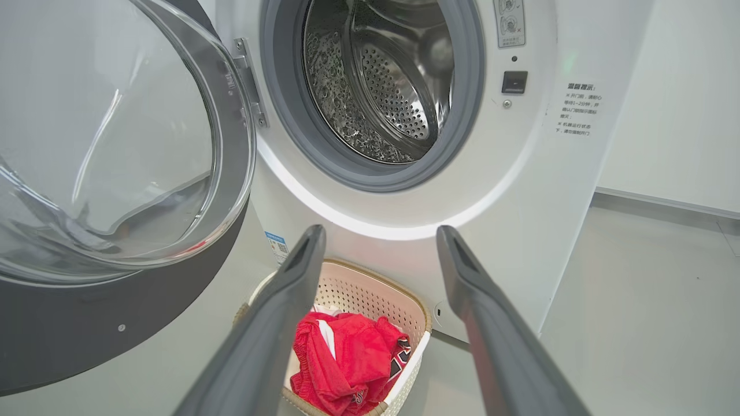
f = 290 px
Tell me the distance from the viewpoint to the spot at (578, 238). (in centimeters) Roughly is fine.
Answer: Approx. 76 cm.
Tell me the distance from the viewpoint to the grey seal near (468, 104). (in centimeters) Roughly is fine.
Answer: Approx. 32 cm.
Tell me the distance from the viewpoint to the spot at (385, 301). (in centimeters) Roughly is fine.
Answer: Approx. 53 cm.
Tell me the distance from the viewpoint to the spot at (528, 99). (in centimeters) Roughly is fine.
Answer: Approx. 29 cm.
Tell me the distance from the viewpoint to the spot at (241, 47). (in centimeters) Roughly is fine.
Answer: Approx. 42 cm.
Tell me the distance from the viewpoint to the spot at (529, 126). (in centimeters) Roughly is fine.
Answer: Approx. 30 cm.
